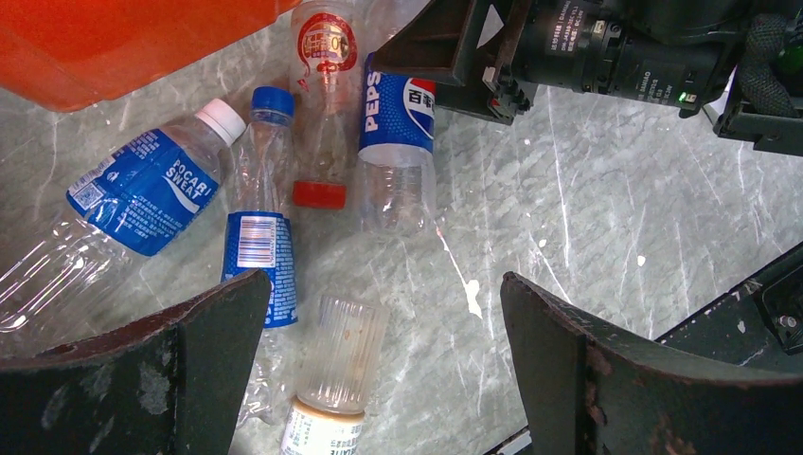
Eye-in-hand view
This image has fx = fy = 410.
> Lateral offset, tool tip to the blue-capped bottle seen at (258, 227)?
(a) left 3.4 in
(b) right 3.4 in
(a) left 3.4 in
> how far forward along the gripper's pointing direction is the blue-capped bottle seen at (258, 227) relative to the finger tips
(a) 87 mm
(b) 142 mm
(a) 87 mm
